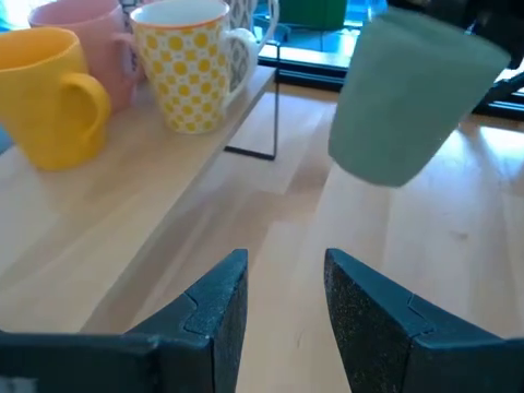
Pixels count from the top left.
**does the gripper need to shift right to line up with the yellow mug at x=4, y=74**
nope

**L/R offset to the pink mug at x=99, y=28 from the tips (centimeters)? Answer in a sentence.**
Measured sideways from the fingers, the position of the pink mug at x=99, y=28 is 15.3 cm left.

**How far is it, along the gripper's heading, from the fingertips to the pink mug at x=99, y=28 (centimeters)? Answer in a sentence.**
Depth-wise, along the approach, the pink mug at x=99, y=28 lies in front of the fingers by 26.5 cm.

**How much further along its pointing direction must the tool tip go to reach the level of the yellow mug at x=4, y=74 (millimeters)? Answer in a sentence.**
The fingertips would draw even with the yellow mug at x=4, y=74 after a forward move of 169 mm.

